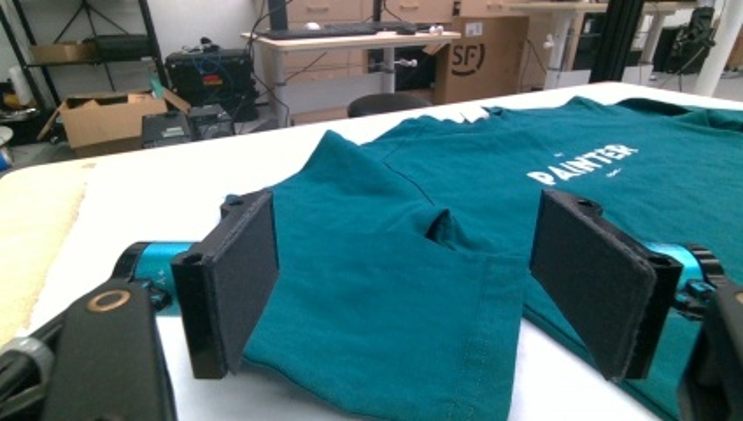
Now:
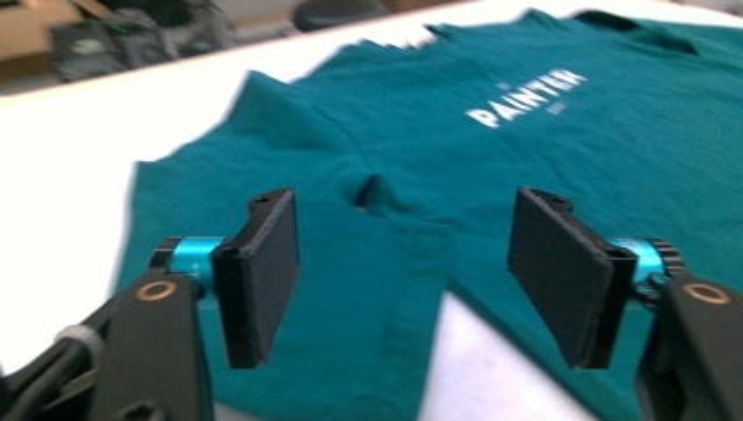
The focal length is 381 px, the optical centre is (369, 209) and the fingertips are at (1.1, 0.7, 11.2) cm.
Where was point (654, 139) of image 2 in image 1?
[721, 201]
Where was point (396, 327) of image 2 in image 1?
[474, 342]
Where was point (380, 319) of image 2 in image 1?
[456, 335]
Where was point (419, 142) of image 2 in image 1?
[482, 195]
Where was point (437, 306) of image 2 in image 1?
[515, 327]
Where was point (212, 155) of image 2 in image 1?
[291, 196]
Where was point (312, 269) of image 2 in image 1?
[388, 288]
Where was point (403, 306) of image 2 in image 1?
[480, 324]
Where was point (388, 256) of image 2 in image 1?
[460, 282]
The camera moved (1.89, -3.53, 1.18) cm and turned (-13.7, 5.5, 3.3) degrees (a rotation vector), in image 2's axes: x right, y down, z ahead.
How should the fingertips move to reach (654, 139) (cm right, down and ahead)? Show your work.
Same point in image 1: (721, 201)
Lens distortion: small
Without the rotation = (721, 201) rotated by (13.7, -5.5, -3.3) degrees = (667, 93)
Parallax in y = 93 − 139 = -46 px
Pixels from centre = 93 − 209 = -116 px
Depth = (focal length × move down − pixels from centre × move ahead) / parallax = (381 × (-3.53) − (-116) × 1.18) / (-46) = (-1344.93 − (-136.88)) / (-46) = -1208.05 / (-46) = 26.3 cm
Right of the camera ≈ 20.0 cm
Down from the camera ≈ -4.8 cm
Offset = (right, down, depth) − fingertips = (20.0, -4.8, 26.3) − (1.1, 0.7, 11.2) = (18.9, -5.5, 15.1) cm
Between the fingers? no
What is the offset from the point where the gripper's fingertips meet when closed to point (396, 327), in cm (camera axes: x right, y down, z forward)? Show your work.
Same point in image 1: (474, 342)
Lens distortion: small
Without the rotation = (474, 342) rotated by (13.7, -5.5, -3.3) degrees = (436, 240)
Parallax in y = 240 − 327 = -87 px
Pixels from centre = 240 − 209 = 31 px
Depth = (focal length × move down − pixels from centre × move ahead) / parallax = (381 × (-3.53) − 31 × 1.18) / (-87) = (-1344.93 − 36.58) / (-87) = -1381.51 / (-87) = 15.9 cm
Right of the camera = (x − centre x) × depth / focal length = (396 − 369) × 15.9 / 381 = 1.1 cm
Down from the camera = (y − centre y) × depth / focal length = (327 − 209) × 15.9 / 381 = 4.9 cm
Offset = (right, down, depth) − fingertips = (1.1, 4.9, 15.9) − (1.1, 0.7, 11.2) = (0.0, 4.2, 4.7) cm
Between the fingers? no
